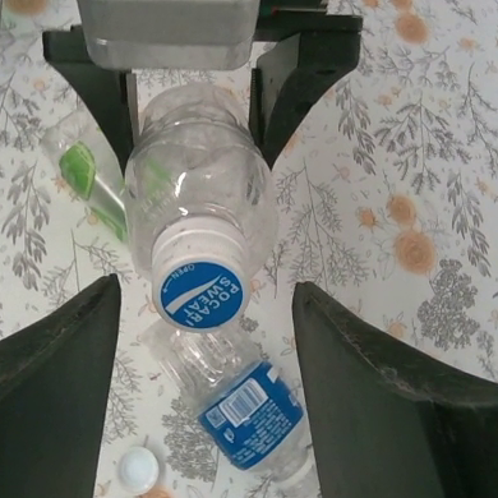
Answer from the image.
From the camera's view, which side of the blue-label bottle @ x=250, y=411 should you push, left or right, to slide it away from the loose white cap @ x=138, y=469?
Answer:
left
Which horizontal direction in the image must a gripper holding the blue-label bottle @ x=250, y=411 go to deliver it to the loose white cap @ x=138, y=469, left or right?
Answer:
left
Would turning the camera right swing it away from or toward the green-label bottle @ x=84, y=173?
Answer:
away from
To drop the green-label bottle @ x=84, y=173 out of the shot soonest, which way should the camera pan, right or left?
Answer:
right
